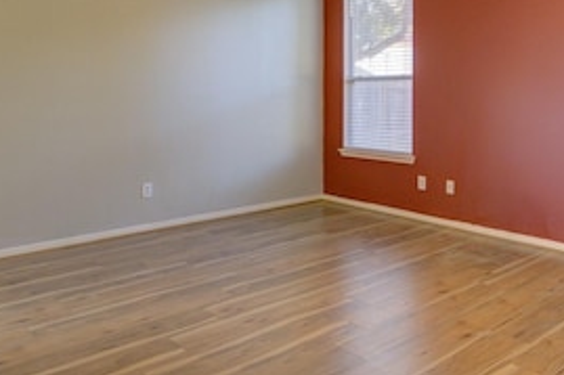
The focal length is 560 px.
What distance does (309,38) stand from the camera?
5563 millimetres

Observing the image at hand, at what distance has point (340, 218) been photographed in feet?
16.8

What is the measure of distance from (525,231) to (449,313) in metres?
1.59

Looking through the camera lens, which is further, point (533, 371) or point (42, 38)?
point (42, 38)

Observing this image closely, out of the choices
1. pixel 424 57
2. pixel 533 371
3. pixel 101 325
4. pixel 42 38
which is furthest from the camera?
pixel 424 57

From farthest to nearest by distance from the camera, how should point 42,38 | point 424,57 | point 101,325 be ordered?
point 424,57, point 42,38, point 101,325

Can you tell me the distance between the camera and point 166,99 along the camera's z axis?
470 centimetres

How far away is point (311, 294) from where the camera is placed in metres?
3.31

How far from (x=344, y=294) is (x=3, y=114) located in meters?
2.63

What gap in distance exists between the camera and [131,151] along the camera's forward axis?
458 centimetres

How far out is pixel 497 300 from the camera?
3143mm

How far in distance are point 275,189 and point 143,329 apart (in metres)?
2.83

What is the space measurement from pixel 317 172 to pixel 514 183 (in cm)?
220

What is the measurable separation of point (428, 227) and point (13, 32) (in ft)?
11.6

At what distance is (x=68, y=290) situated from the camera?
3.48 meters

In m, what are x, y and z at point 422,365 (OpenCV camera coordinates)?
(0.60, 0.73, 2.47)

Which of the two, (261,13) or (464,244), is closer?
(464,244)

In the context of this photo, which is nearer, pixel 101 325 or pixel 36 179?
pixel 101 325

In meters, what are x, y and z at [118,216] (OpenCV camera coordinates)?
(-1.27, 0.19, 4.60)

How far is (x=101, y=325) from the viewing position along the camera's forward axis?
2.97 meters

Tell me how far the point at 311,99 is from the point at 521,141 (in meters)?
2.26

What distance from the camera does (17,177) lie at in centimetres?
409

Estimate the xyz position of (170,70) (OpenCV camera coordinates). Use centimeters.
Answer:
(-92, -101, 467)
